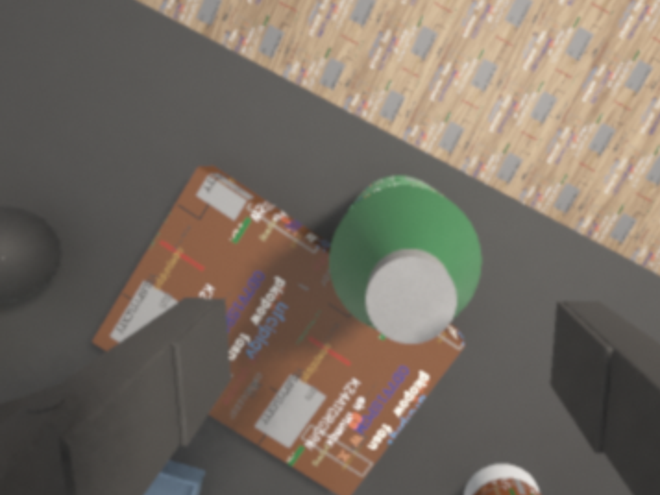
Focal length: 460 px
Query: Is the point at [145, 209] more distant from the camera than 60 centimetres? (yes/no)
Result: no
Query: From this vantage point, how far off is the bottle near [409, 277]? No need to be exact.
Result: roughly 15 centimetres
Query: Okay, how far behind the point at [113, 85] does the point at [535, 50] sit? No need to be exact.
Result: roughly 63 centimetres
Query: What's the z-distance of the book near [281, 333] from the camera? No need to be exact.
Result: roughly 33 centimetres
